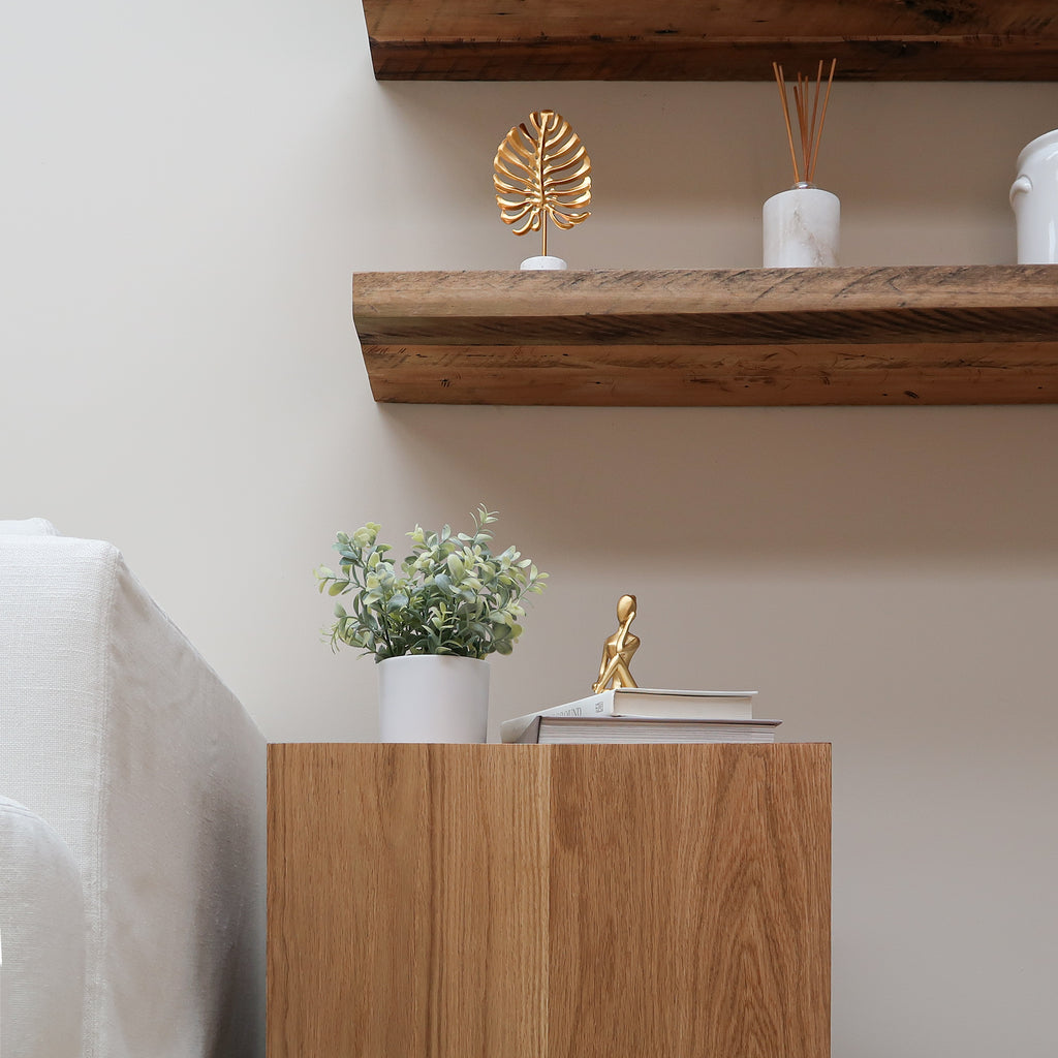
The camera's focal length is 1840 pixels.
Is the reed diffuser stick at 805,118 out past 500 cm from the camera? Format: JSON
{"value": false}
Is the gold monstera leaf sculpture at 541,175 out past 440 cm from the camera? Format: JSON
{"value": false}
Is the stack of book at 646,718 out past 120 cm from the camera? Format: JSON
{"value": true}
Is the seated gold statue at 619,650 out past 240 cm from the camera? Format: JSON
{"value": false}
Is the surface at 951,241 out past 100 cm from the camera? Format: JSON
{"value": true}
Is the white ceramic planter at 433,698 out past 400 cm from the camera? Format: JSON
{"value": false}
